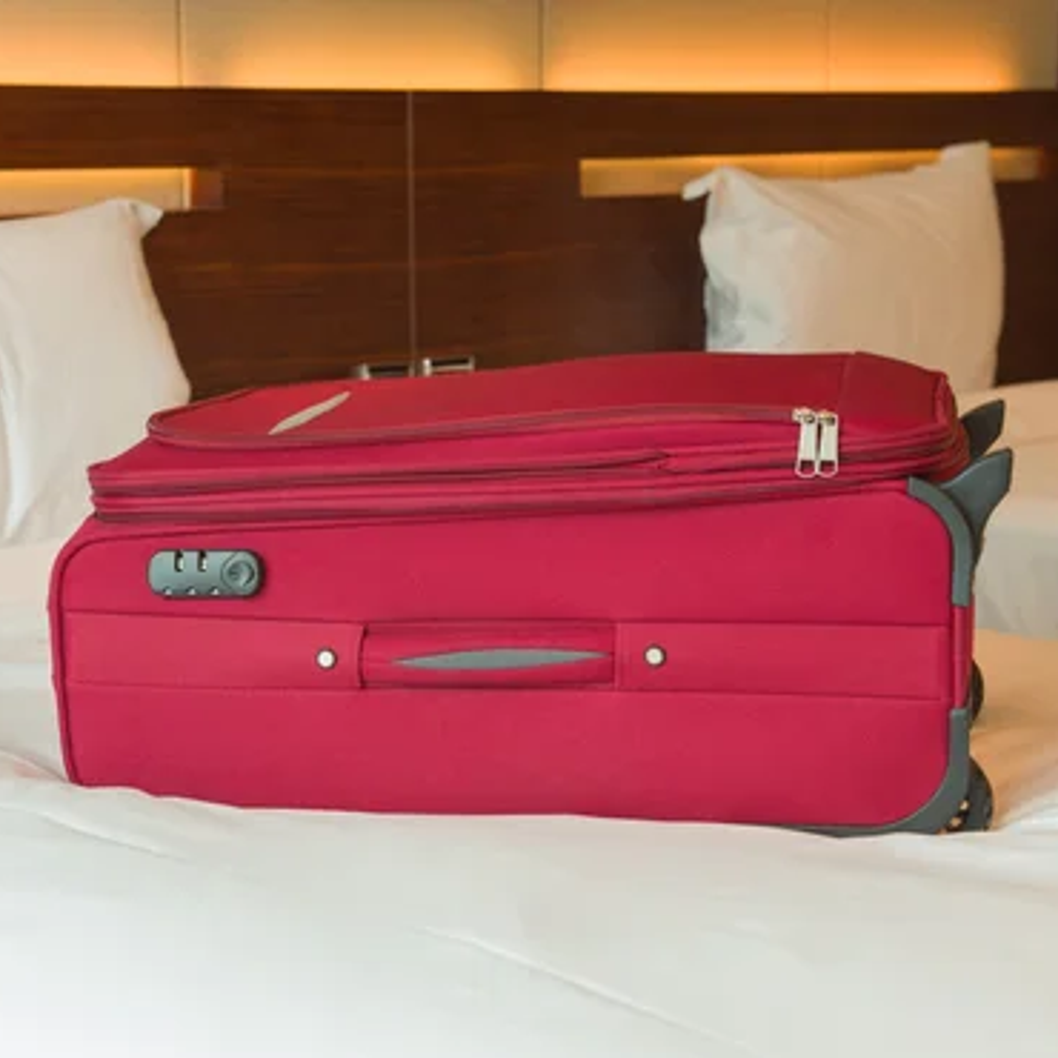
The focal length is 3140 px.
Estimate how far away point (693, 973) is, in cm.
182.2
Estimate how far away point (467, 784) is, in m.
2.154
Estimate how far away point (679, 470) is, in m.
2.119
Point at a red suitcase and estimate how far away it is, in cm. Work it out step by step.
Position in the image: (541, 596)
Endpoints: (52, 613), (970, 579)
Size in pixels = sqrt((970 - 52)**2 + (613 - 579)**2) = 919 px
Actual size ~ 62.8 cm
Distance from the camera = focal length * actual size / size in pixels = 3140 * 62.8 / 919 = 214.6 cm
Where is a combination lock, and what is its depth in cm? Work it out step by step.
Position in the image: (204, 573)
Endpoints: (150, 573), (258, 576)
Size in pixels = sqrt((258 - 150)**2 + (576 - 573)**2) = 108 px
Actual size ~ 7.6 cm
Distance from the camera = focal length * actual size / size in pixels = 3140 * 7.6 / 108 = 221.0 cm
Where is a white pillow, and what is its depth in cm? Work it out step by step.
Position in the image: (859, 264)
Endpoints: (701, 255), (1002, 273)
Size in pixels = sqrt((1002 - 701)**2 + (273 - 255)**2) = 302 px
Actual size ~ 42.2 cm
Distance from the camera = focal length * actual size / size in pixels = 3140 * 42.2 / 302 = 438.8 cm
